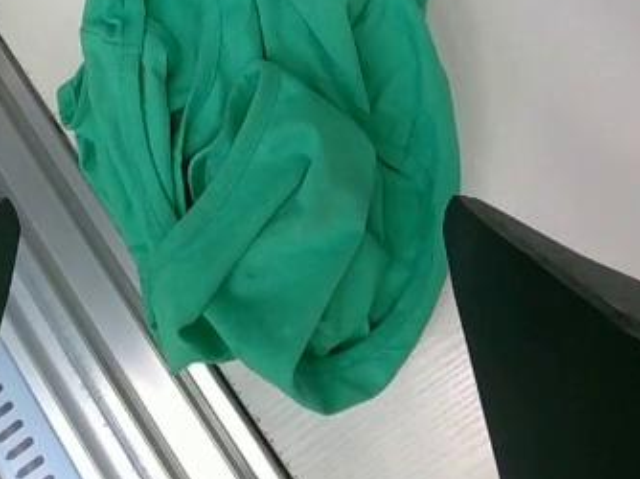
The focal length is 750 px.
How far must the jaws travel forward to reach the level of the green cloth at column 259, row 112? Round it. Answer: About 14 centimeters.
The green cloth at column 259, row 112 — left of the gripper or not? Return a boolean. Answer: False
